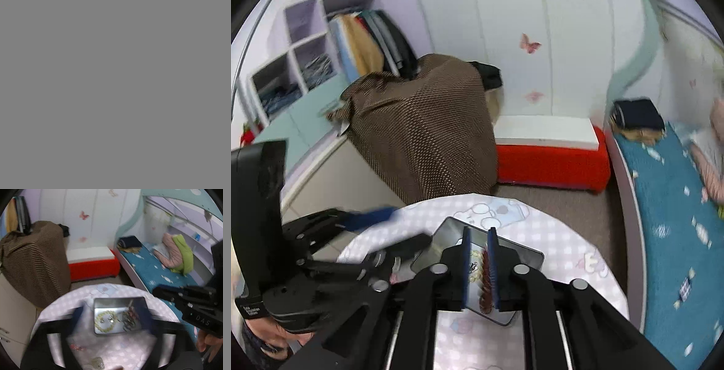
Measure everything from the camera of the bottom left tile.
How much farther off is the white lid at (90,254) than the pink checked cloth at (111,349) in millimeters? Just the number. 897
What margin of depth does the blue cover at (153,270) have over the silver metal tin at (97,302) in millimeters? Just the number. 739
I'm wondering how far the pink checked cloth at (111,349) is from the white lid at (90,254). Answer in millimeters. Just the number. 1072
From the camera's point of view, is the point at (89,245) or the point at (69,213) farther away? point at (89,245)
